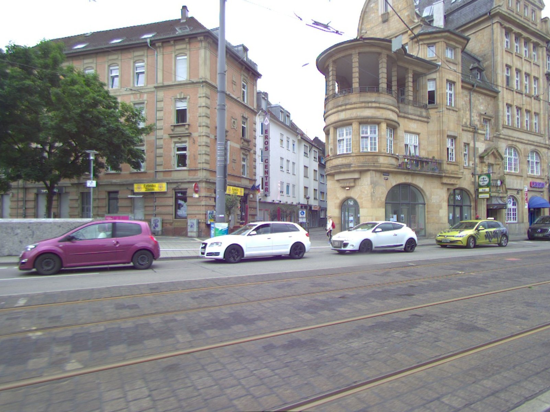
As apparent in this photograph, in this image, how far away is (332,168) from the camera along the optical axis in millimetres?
22611

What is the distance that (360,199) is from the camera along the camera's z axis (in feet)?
72.0

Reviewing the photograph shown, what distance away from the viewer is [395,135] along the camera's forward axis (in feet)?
75.6

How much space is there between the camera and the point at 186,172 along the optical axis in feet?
89.8

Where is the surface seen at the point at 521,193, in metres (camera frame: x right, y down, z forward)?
(23.31, -1.13, 31.84)

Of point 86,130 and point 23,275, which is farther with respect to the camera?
point 86,130

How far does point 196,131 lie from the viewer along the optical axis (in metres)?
27.3

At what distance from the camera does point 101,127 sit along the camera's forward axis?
63.0 feet

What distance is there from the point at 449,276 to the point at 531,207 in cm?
3374

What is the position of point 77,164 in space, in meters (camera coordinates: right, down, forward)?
(-12.75, -2.60, 21.98)

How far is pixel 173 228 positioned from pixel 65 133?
1086 cm

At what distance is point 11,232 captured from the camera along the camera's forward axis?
496 inches

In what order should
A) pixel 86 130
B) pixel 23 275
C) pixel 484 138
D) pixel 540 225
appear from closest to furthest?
pixel 23 275, pixel 86 130, pixel 540 225, pixel 484 138

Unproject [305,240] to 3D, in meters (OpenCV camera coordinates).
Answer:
(1.20, 1.31, 13.15)

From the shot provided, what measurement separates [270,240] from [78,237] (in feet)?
19.9

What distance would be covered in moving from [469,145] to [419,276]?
24707mm

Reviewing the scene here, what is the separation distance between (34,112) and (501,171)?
120 feet

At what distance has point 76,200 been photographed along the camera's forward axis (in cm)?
3007

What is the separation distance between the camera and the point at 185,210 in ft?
89.2

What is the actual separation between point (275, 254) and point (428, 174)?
635 inches

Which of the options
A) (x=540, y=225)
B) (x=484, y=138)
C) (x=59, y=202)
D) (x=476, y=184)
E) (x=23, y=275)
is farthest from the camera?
(x=59, y=202)

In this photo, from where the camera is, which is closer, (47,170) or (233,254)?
(233,254)

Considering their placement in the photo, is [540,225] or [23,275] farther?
[540,225]
